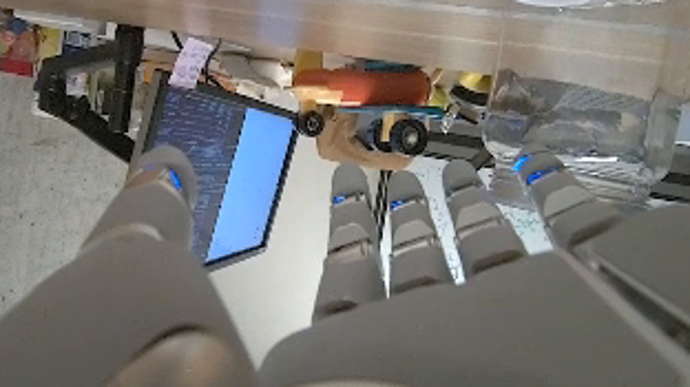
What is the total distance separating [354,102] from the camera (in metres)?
0.796

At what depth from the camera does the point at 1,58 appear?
106.9 centimetres

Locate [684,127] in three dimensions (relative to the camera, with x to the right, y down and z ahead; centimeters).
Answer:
(38.8, -7.3, 60.3)

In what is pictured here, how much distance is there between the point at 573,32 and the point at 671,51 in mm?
47

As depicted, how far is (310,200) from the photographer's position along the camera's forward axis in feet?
8.188

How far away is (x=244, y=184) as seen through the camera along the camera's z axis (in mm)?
1082

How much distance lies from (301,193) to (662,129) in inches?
89.07

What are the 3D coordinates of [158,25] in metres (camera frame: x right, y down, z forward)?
(-0.269, -0.222, 0.667)

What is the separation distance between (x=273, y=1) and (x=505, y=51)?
0.780 feet

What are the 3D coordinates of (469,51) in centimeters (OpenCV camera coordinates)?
(13.1, -14.1, 53.3)

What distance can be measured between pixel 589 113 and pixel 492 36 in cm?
20.3

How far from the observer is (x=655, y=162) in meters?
0.280

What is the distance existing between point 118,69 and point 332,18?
465 millimetres

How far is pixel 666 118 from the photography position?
10.90 inches

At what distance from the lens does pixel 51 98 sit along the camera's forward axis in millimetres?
926

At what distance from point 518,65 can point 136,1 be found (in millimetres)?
454

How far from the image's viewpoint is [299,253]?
251.7cm

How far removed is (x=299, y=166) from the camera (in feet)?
8.203
